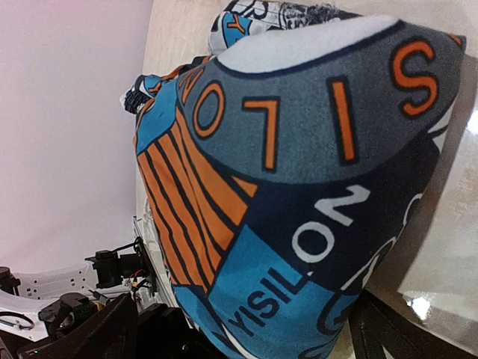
Operator: Tell me how to nudge the arm so it's aiming right at the garment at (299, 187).
1. right: 0.6 inches and down: 2.2 inches
2. right: 0.6 inches and up: 2.2 inches
Robot: 2
